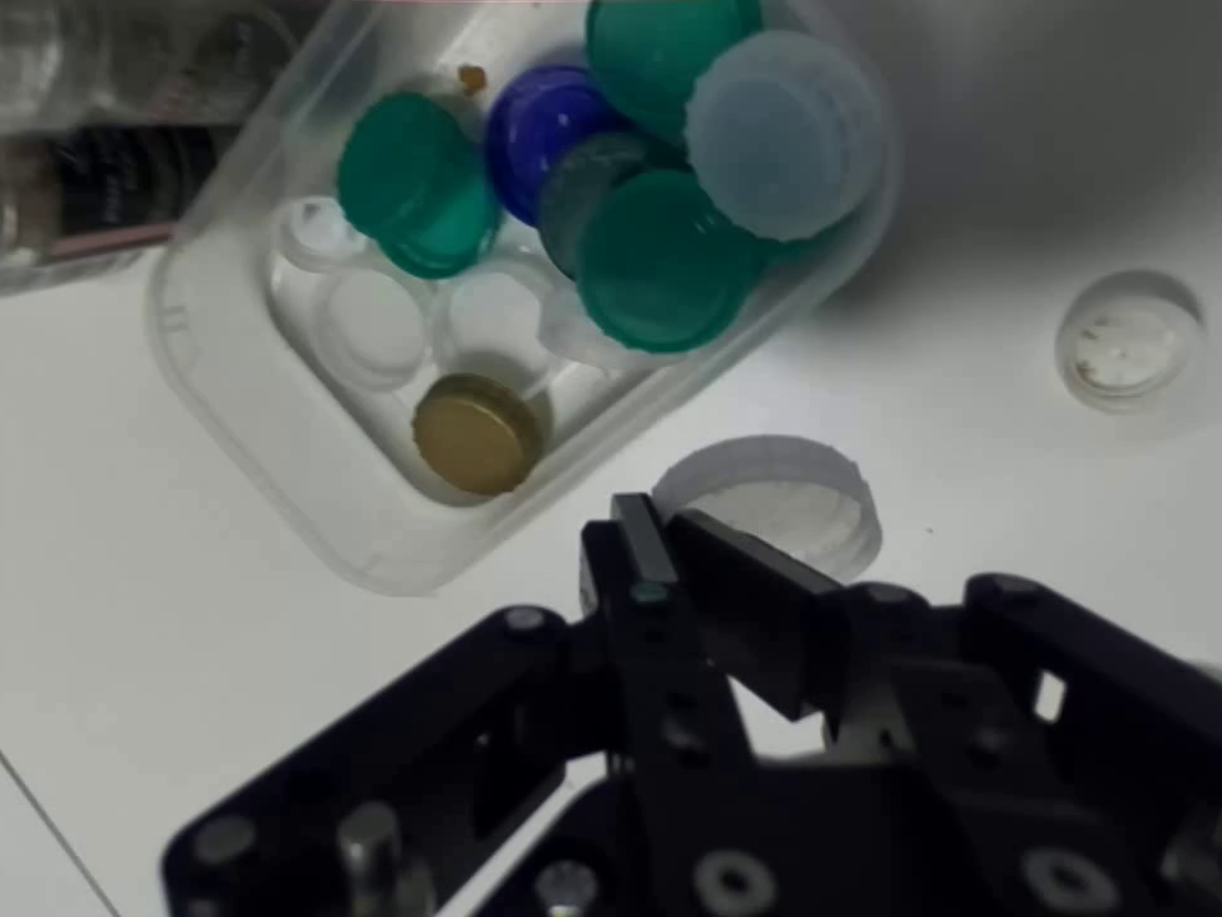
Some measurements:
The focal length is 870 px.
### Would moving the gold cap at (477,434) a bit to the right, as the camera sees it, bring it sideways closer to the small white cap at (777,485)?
Yes.

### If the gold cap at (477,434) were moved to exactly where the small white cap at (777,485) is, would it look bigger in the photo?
Yes.

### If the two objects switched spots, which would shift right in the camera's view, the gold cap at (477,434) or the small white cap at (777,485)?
The gold cap.

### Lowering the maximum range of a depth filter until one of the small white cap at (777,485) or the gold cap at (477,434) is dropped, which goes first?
The gold cap.

